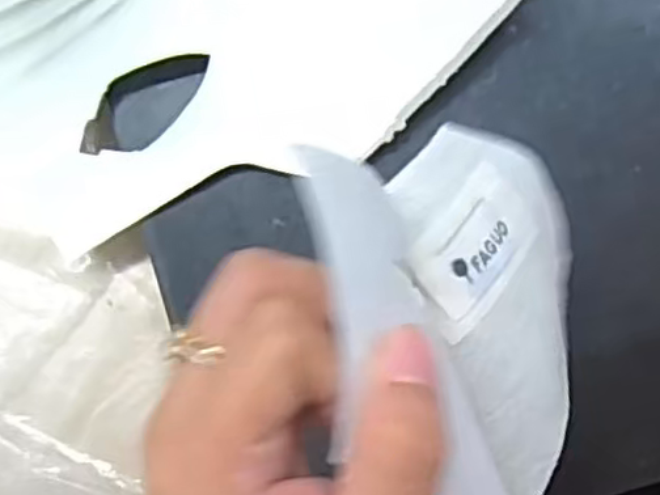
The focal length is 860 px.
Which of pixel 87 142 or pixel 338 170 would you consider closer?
pixel 338 170

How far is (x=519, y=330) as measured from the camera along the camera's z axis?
26.8cm

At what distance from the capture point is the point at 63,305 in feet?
1.21

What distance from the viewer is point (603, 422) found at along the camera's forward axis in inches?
12.60

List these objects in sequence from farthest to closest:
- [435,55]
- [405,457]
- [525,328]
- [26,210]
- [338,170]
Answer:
[26,210]
[435,55]
[525,328]
[338,170]
[405,457]

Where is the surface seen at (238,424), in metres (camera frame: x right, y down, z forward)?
(-0.019, 0.037, 0.177)

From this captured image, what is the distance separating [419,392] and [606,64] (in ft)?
0.63

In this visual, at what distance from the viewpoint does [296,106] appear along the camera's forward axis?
0.33 m

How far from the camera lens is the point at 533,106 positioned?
0.33 m

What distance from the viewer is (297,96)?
0.33 m

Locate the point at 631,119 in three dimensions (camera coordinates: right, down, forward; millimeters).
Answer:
(114, -48, 323)

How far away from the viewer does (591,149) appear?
32.5 centimetres

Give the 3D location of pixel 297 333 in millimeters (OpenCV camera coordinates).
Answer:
(-7, 18, 181)

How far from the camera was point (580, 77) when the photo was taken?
32.6 cm

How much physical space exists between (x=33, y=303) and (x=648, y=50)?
0.27 metres

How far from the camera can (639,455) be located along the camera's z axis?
1.041 feet

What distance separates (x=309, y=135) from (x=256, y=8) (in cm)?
5.1

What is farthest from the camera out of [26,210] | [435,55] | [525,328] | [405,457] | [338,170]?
[26,210]

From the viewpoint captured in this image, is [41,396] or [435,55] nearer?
[435,55]

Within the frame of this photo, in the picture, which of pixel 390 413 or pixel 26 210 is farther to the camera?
pixel 26 210

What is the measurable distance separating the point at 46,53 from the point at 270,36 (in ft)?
0.29

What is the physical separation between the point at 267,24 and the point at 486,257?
0.13 metres

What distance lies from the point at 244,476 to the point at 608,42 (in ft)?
0.75
